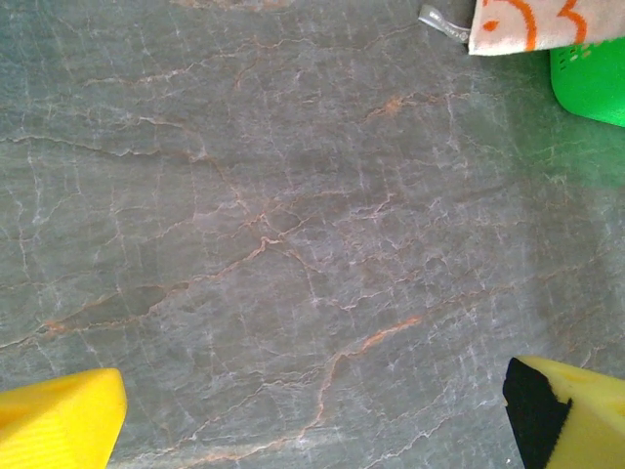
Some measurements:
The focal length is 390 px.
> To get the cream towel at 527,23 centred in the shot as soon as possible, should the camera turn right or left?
right
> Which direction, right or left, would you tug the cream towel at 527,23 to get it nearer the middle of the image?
left
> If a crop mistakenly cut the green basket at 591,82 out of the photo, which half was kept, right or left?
left
